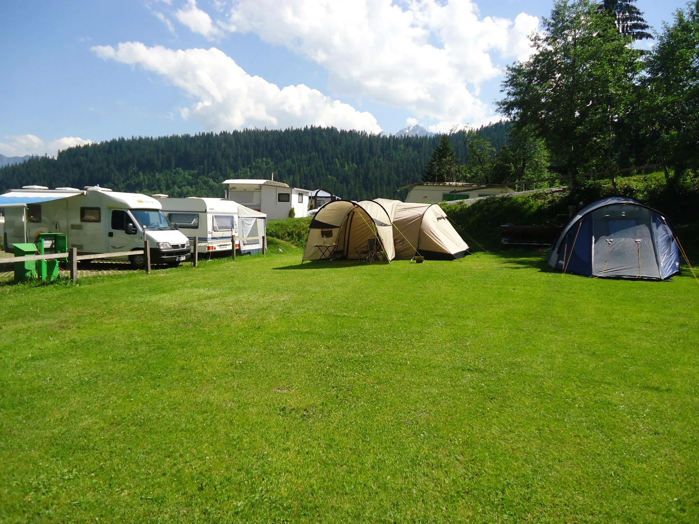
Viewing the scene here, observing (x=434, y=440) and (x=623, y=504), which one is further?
(x=434, y=440)

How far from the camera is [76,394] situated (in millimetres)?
4336

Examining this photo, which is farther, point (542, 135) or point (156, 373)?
point (542, 135)

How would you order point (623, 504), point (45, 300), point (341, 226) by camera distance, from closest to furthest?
point (623, 504) → point (45, 300) → point (341, 226)

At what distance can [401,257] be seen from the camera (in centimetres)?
1611

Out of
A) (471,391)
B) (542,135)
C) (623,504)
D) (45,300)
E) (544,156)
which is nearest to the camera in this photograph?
(623,504)

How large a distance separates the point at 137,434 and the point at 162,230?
12.5m

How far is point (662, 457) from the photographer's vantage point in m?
3.36

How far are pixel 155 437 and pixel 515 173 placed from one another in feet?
152

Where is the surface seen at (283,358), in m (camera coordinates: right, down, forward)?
(-0.85, 1.23, 5.43)

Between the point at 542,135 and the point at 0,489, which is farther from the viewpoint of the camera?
the point at 542,135

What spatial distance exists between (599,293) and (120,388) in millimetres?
9412

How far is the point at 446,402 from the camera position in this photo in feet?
14.0

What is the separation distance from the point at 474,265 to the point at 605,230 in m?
3.91

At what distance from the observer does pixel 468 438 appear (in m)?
3.63

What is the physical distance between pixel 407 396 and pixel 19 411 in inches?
146

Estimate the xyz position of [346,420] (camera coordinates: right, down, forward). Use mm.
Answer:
(-30, 1459, 3904)

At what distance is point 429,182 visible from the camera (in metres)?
50.8

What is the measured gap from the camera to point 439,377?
4.84 metres

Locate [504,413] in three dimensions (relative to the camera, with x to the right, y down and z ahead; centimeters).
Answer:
(147, 144, 404)

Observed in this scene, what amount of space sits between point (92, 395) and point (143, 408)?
0.70 m

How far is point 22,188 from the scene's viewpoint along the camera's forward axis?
17234 mm

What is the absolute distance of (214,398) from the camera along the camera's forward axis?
428cm
